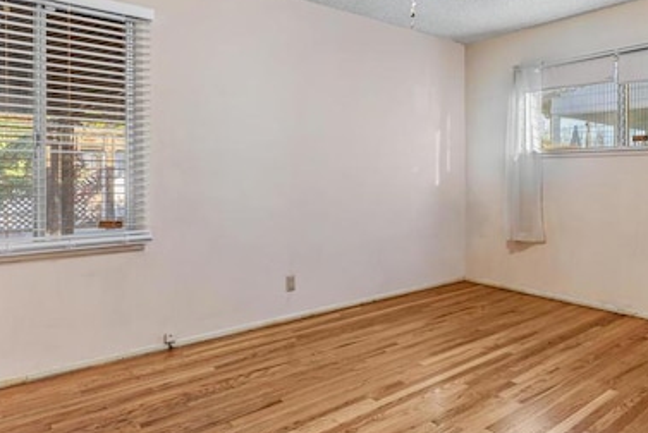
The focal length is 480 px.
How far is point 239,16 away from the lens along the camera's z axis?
348cm

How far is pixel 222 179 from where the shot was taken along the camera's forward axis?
11.6ft

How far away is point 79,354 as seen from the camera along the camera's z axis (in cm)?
315

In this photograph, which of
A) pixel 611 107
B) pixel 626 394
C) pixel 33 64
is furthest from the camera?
pixel 611 107

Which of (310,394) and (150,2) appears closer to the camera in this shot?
(310,394)

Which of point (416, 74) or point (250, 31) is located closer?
point (250, 31)

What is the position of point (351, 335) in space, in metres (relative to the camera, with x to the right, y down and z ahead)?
(0.22, 0.82, 3.44)

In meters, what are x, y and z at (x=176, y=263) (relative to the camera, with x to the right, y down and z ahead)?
(-0.92, 0.29, 3.42)

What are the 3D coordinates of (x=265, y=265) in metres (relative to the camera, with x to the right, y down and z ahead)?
(-0.40, 0.35, 3.75)

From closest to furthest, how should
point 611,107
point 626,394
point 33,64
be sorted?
point 626,394 < point 33,64 < point 611,107

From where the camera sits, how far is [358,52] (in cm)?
406

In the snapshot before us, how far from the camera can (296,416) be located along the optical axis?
2.37m

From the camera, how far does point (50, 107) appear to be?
9.78ft

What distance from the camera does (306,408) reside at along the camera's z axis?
245cm

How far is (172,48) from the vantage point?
3280 millimetres

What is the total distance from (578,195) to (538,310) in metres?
1.03

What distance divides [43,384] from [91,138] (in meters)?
1.36

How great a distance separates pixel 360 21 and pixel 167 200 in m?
2.14

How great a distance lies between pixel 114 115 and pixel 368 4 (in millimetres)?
2009

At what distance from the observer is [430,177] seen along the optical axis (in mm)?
4630

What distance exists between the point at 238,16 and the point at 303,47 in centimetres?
54

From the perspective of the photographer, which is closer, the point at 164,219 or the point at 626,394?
the point at 626,394

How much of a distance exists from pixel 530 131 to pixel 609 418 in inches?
106
